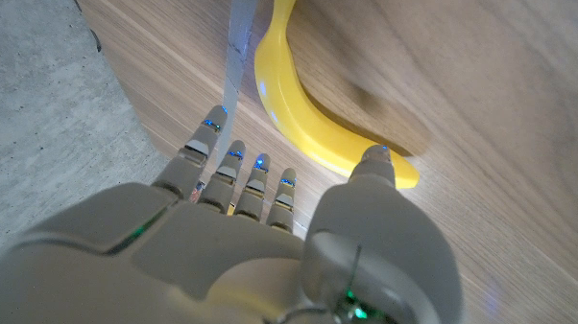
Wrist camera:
- What's the range from the camera to the banana located at x=308, y=112 in centimeters? A rough figure will do.
- about 17 centimeters
- How far away does the table located at x=501, y=102 sit from the point where this was shot in centimeters? A rough figure will do.
- about 12 centimeters
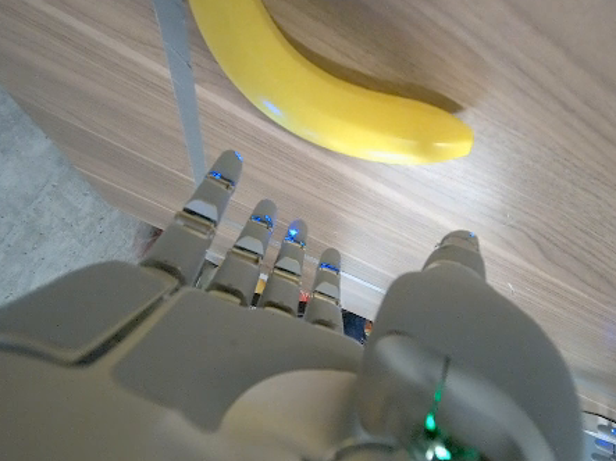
- What's the range from the camera to the banana located at x=319, y=93 in centimeters? A rough figure will do.
- about 16 centimeters
- How far away does the point at x=10, y=0 sit from the point where this was shot in centimeters? A rough figure will do.
- about 24 centimeters
